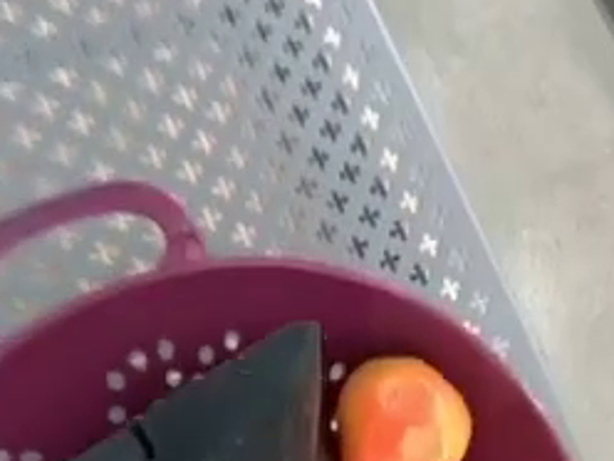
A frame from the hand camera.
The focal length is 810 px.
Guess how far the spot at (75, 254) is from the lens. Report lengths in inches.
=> 9 inches
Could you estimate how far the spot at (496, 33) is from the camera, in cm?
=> 152 centimetres
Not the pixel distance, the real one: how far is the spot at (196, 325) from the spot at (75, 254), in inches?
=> 3 inches
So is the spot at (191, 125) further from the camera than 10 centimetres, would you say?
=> yes
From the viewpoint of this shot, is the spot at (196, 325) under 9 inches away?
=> yes
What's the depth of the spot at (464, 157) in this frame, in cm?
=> 141 centimetres
